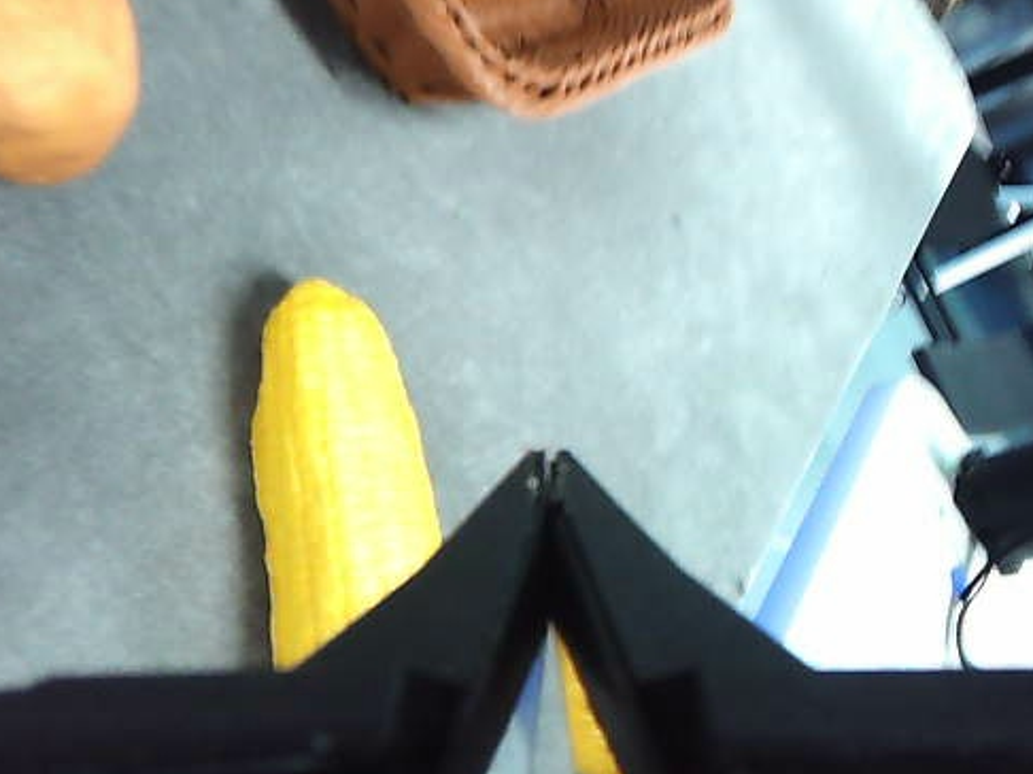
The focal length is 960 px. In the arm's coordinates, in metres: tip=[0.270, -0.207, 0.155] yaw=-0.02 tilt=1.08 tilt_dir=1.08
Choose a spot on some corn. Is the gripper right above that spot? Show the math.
Corn: pixel (345, 488)
Spot straight below the gripper: (159, 647)
Gap right in the picture ≈ 0.024 m
Gap up in the picture ≈ 0.034 m
Picture right, in the arm's axes = (cos(yaw), sin(yaw)) = (cos(-0.02), sin(-0.02)) = (1.000, -0.020)
Picture up, in the arm's axes = (-sin(yaw), cos(yaw)) = (0.020, 1.000)
Move = gap right × picture right + gap up × picture up = 0.024 × (1.000, -0.020) + 0.034 × (0.020, 1.000) = (0.025, 0.034) m
Target = tip + move = (0.270, -0.207) + (0.025, 0.034) = (0.295, -0.173) m
Length of the move = √(0.025² + 0.034²) = 0.042 m
Lined up (within 0.02 m)? 0.042 ≥ 0.02, so no
